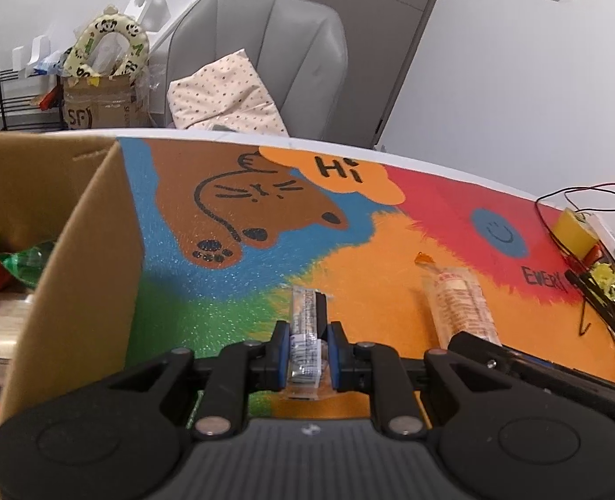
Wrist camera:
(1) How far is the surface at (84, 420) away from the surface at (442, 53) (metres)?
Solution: roughly 1.726 m
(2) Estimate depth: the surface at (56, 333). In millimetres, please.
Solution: roughly 74 mm
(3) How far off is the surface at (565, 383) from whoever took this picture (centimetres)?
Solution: roughly 8.1 cm
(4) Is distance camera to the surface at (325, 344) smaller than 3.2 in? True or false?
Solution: false
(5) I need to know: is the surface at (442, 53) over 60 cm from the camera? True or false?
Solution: true
